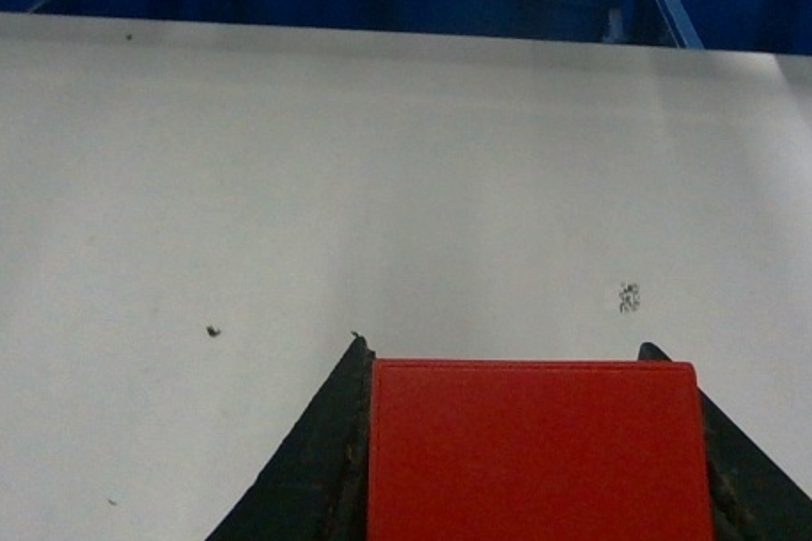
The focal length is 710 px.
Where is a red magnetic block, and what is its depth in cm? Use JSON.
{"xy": [536, 485], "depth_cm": 7.0}
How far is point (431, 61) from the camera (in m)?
0.515
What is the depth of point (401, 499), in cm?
7.0
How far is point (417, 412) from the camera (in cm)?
7.2
